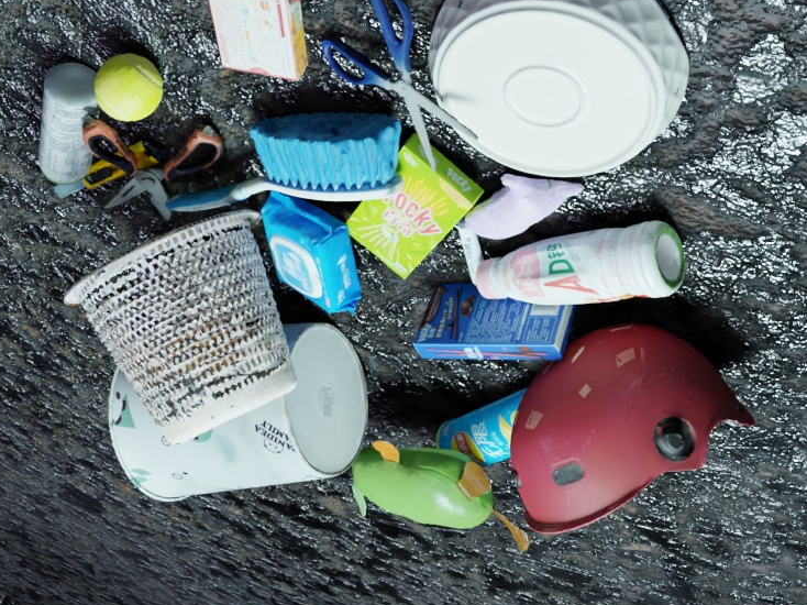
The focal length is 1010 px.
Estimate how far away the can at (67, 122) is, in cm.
106.9
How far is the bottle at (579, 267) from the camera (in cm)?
95.1
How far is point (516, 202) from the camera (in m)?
0.909
